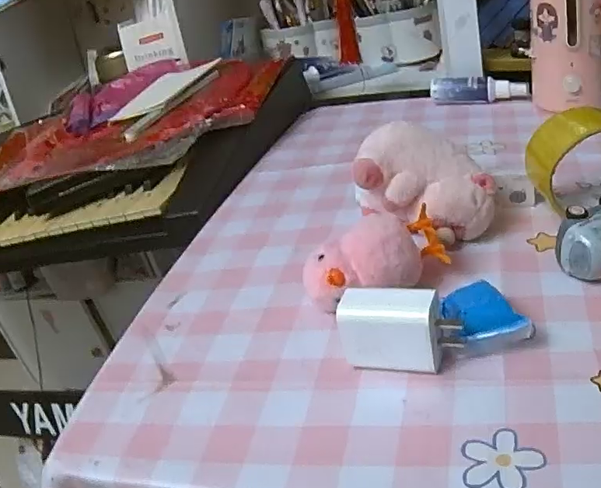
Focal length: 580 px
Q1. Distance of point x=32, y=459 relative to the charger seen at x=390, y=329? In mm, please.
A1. 1145mm

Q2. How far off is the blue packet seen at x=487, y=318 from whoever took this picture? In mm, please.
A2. 297mm

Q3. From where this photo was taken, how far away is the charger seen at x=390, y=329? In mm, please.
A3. 291mm

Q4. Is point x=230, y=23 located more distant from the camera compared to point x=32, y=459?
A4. no

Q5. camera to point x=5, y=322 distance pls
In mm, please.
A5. 1331mm

